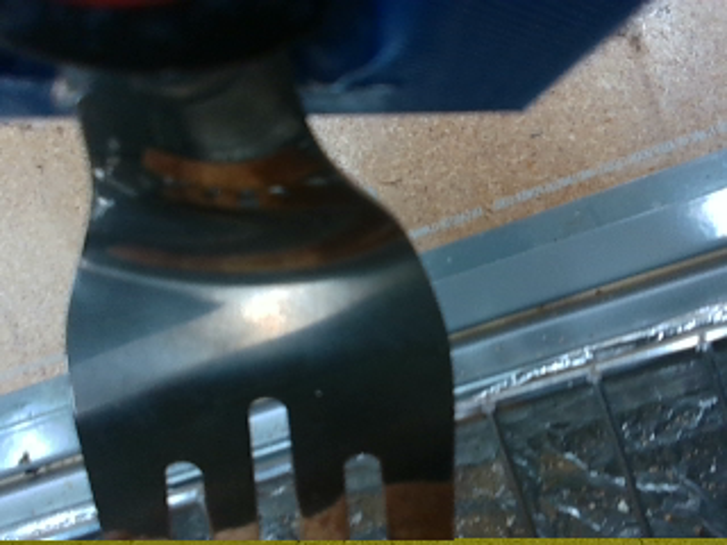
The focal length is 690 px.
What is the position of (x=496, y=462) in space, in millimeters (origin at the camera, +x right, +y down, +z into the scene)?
(30, 47, 170)

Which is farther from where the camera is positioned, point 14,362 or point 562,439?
point 14,362

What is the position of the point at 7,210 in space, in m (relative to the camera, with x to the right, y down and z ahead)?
(-0.143, -0.023, 0.274)

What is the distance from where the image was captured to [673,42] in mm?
234

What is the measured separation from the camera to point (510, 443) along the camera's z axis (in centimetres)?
16.8

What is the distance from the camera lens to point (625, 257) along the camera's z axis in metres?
0.173

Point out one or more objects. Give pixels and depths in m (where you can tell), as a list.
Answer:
- foil-lined tray (625, 428): 0.169 m
- black slotted spatula (255, 319)

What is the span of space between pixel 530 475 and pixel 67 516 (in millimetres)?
118

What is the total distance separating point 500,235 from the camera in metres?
0.182

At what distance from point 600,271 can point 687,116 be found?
0.306 feet

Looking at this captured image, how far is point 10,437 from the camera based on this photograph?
201 millimetres

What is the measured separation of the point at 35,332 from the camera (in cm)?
27.6

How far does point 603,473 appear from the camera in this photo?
0.172m

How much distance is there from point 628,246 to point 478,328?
4.2cm

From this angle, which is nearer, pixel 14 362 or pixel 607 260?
pixel 607 260

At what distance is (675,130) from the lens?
0.236 m
